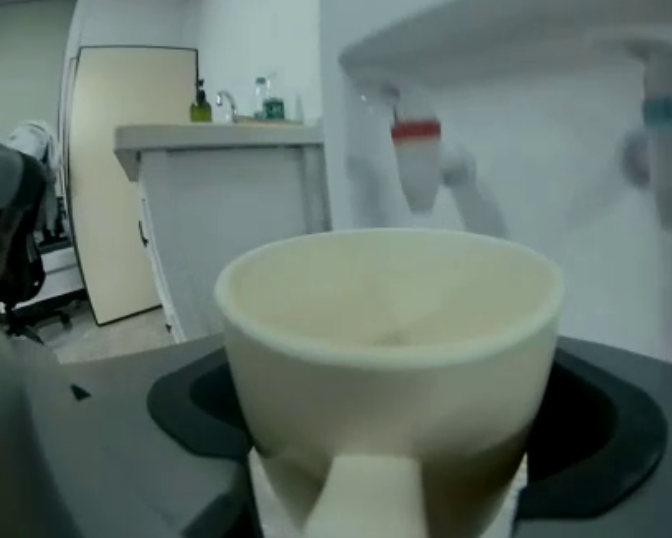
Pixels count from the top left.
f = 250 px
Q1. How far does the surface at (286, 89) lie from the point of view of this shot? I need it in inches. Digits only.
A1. 27.5

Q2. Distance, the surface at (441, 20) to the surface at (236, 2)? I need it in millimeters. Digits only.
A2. 1534

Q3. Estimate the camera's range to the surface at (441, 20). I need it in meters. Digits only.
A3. 0.079

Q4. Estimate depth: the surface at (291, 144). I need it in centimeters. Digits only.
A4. 61.5

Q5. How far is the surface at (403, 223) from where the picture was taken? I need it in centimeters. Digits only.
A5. 17.5

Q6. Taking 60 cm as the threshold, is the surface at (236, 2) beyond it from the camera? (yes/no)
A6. yes

